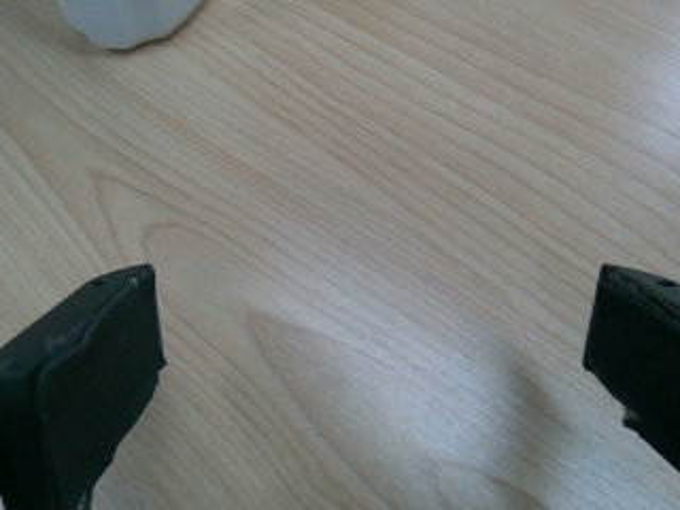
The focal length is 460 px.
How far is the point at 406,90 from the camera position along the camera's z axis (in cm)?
16.1

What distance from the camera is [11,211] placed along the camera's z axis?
0.454 feet

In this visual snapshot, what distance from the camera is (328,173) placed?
0.14 metres

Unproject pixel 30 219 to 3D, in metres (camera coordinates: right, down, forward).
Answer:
(-0.093, -0.011, 0.136)

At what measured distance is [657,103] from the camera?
158 millimetres

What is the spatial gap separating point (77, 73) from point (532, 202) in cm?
16.7

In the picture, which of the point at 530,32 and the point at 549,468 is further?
the point at 530,32

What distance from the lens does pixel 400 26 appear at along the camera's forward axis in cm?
17.9

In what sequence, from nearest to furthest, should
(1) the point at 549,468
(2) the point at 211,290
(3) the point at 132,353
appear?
(3) the point at 132,353, (1) the point at 549,468, (2) the point at 211,290

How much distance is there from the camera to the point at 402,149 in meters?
0.15

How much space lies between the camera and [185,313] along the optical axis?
0.395 feet

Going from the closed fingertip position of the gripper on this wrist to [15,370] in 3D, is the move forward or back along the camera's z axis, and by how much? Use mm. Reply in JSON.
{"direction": "back", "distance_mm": 58}

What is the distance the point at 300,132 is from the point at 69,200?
0.07m

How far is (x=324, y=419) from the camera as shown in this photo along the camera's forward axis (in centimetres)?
10.7

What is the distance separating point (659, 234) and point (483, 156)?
0.178 feet

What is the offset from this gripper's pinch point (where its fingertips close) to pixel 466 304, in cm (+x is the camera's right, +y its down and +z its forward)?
(2.7, 0.5, 0.9)

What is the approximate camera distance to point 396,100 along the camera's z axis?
0.16m

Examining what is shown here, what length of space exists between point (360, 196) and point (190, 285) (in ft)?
0.18

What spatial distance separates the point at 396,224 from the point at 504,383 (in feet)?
0.17

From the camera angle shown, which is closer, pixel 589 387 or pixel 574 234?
pixel 589 387

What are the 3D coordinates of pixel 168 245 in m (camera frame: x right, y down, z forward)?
(-0.049, -0.003, 0.131)

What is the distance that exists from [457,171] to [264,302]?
7.1 cm

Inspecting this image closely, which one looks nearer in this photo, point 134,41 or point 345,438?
point 345,438

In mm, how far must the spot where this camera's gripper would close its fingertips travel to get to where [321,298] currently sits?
15

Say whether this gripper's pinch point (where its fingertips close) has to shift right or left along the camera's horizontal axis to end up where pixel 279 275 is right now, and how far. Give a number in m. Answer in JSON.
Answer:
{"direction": "left", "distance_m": 0.023}

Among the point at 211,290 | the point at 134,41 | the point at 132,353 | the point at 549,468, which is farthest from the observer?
the point at 134,41

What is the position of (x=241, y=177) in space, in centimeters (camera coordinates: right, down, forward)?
(-3.1, -2.4, 14.2)
